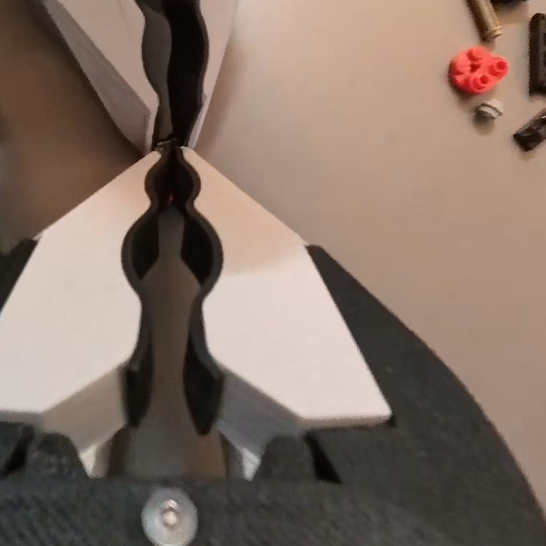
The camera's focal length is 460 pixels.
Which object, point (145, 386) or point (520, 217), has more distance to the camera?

Point (520, 217)

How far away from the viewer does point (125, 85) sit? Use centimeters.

Roughly 11.5 cm

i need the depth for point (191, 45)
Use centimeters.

Roughly 12.5 cm

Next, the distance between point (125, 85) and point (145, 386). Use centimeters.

Roughly 8.2 cm

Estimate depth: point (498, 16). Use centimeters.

Roughly 18.0 cm

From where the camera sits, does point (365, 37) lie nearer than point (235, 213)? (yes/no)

No

